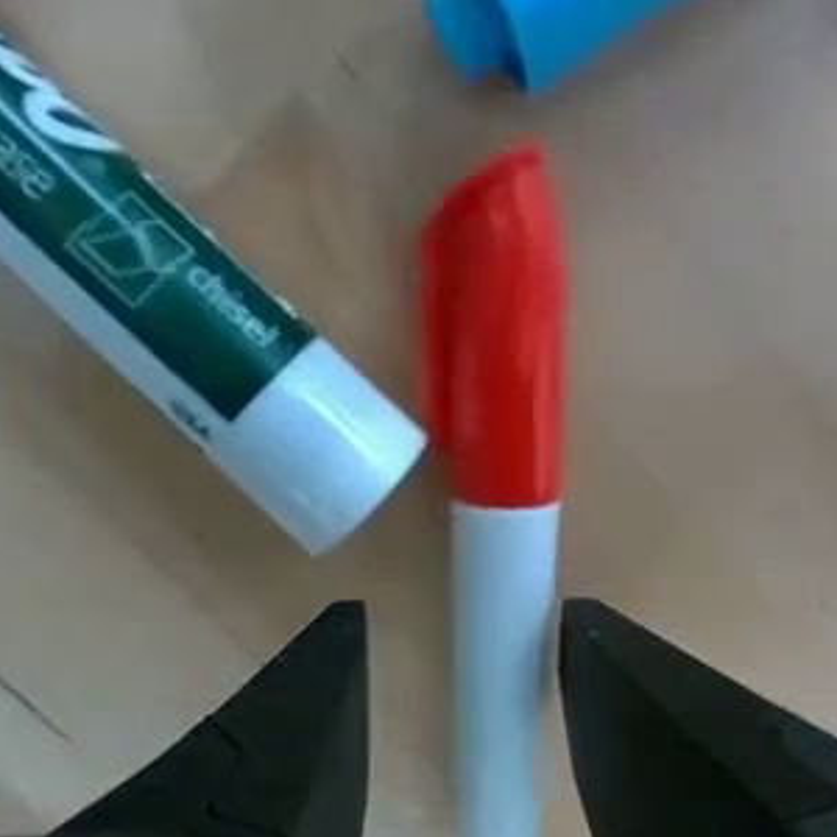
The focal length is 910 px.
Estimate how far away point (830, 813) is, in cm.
6.1
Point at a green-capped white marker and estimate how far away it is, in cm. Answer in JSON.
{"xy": [29, 174], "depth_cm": 8.5}
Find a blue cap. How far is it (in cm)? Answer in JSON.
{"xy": [531, 37], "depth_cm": 8.3}
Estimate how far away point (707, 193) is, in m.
0.10
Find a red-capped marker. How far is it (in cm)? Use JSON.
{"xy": [495, 272], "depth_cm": 9.3}
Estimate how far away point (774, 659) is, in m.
0.11
